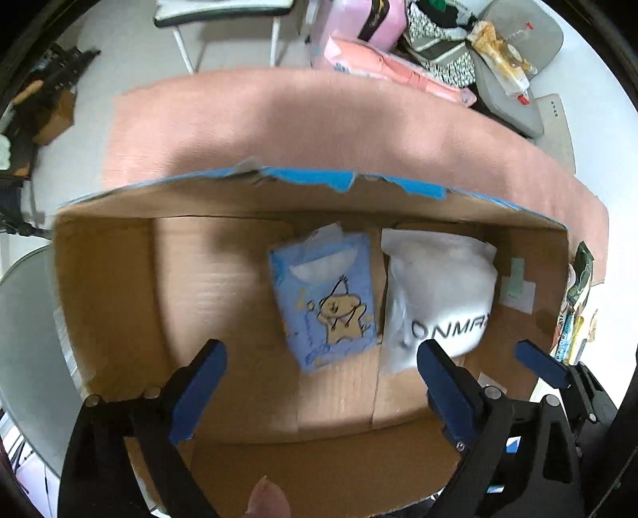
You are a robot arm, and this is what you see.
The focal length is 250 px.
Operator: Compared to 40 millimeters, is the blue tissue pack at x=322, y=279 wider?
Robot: yep
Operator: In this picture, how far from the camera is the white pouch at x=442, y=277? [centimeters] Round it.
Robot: 17 centimeters
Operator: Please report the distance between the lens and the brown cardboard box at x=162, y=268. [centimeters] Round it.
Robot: 17 centimeters
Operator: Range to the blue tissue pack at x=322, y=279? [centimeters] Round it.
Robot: 18 centimeters
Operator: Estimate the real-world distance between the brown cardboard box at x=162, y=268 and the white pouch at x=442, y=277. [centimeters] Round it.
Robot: 22 centimeters
